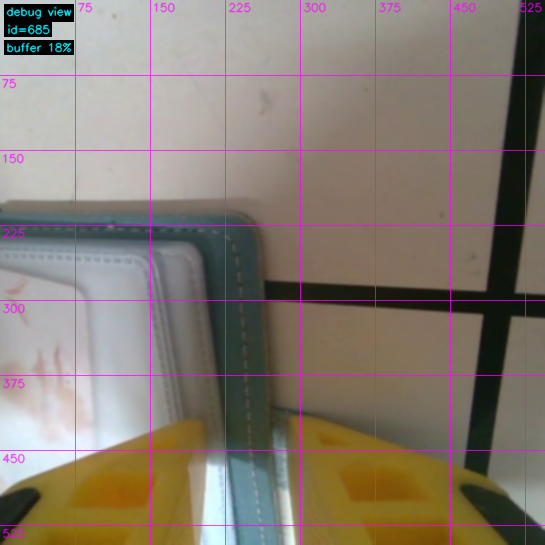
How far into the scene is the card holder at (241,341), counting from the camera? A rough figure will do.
3in
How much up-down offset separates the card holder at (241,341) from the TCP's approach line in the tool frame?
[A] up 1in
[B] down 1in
[A] up 1in
